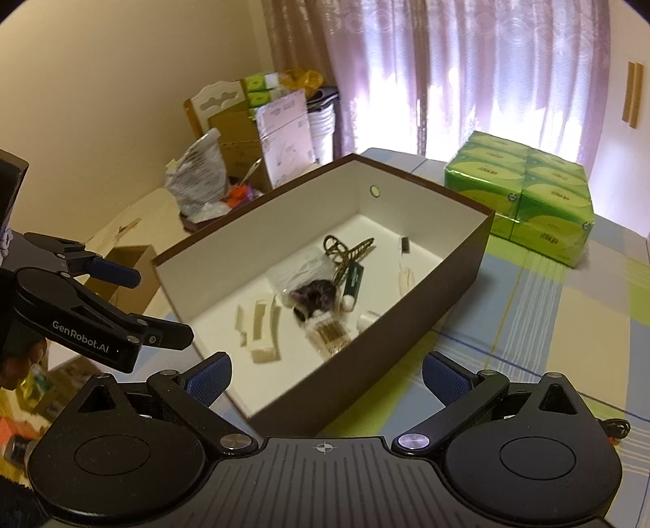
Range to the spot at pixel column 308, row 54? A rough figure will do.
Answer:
141 cm.
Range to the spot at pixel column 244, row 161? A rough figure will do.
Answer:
115 cm.
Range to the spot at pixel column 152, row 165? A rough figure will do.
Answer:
137 cm.
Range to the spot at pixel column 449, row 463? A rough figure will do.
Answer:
5 cm.
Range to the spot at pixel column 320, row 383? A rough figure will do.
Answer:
22 cm.
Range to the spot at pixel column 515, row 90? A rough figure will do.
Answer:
96 cm.
